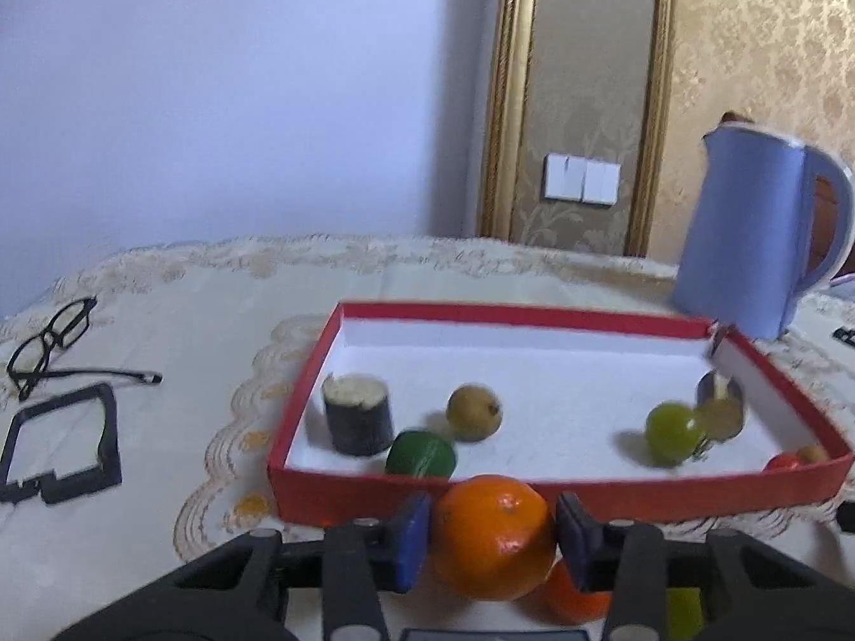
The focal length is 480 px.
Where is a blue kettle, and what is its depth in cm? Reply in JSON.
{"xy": [744, 275], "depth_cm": 44.0}
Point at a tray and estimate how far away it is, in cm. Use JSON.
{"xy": [578, 381], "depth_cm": 32.1}
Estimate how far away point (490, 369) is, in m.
0.322
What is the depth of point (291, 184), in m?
0.804
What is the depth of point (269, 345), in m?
0.330
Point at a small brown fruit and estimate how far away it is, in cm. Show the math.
Position in the image: (471, 413)
Edges: (474, 385), (474, 441)
Apparent size = 441 − 385 = 56 px
Physical size ≈ 2.9 cm
Depth = focal length × physical size / apparent size = 480 × 2.9 / 56 = 24.9 cm
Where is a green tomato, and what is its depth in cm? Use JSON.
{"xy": [673, 430], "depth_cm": 24.0}
